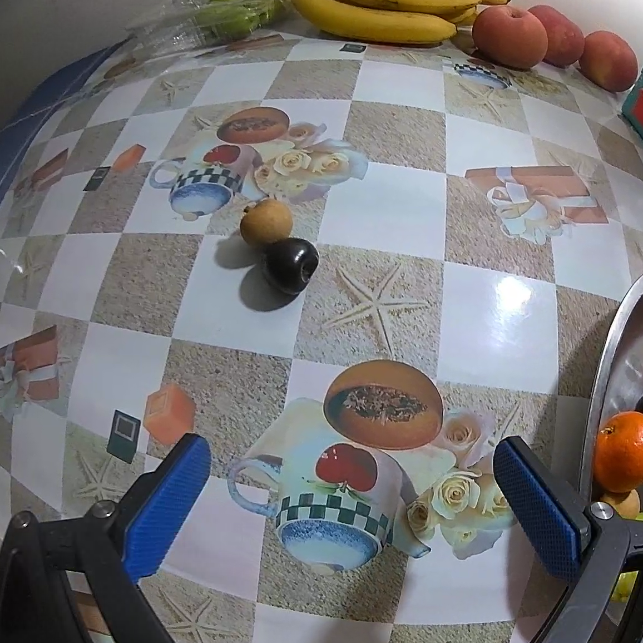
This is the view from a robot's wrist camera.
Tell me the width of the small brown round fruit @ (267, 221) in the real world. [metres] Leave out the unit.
0.026
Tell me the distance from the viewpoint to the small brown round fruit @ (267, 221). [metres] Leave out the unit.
0.153
